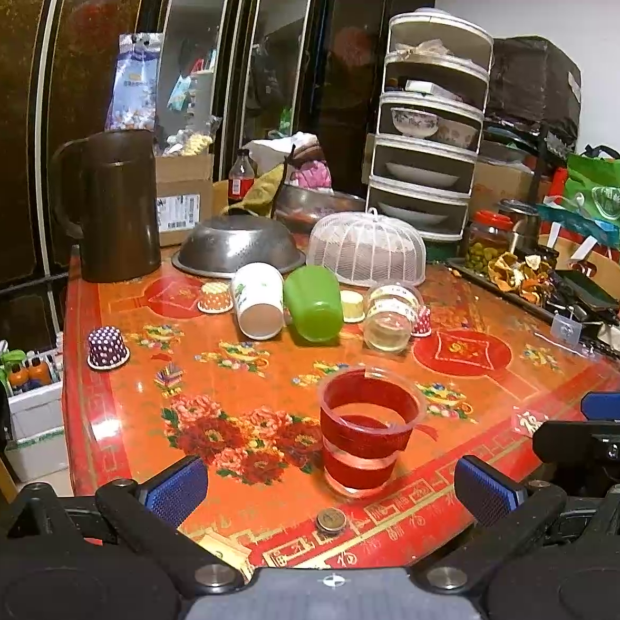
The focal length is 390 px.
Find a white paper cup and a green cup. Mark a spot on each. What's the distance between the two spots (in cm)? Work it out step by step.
White paper cup: pixel (258, 300), depth: about 42.5 cm
Green cup: pixel (313, 303), depth: about 43.2 cm
Offset in the image plane: about 6.1 cm
Depth offset = 43.2 - 42.5 = 0.7 cm
Straight-line distance = sqrt(offset in the image plane^2 + depth offset^2) = sqrt(6.1^2 + 0.7^2) = 6.1 cm
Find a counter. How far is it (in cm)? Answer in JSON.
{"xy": [235, 412], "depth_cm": 34.7}
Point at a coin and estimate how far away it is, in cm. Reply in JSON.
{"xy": [330, 520], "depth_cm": 25.6}
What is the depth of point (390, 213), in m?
0.814
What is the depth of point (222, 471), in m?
0.287
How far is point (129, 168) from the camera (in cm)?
50.7
